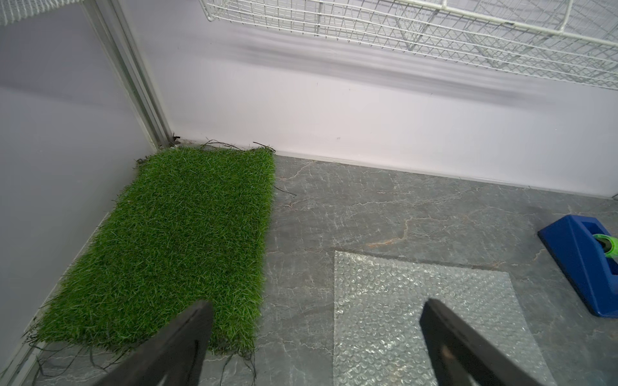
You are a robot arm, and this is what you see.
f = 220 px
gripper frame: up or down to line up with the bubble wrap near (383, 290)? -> down
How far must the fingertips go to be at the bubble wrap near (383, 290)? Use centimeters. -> approx 28.4 cm
